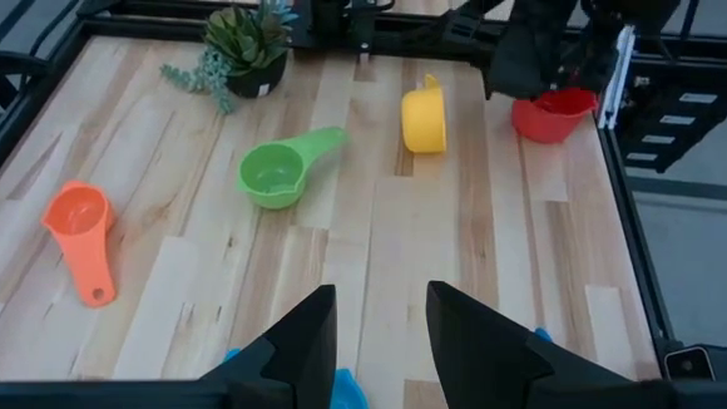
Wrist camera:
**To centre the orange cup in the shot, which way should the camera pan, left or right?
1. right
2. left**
2

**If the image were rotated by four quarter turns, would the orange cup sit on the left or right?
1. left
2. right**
1

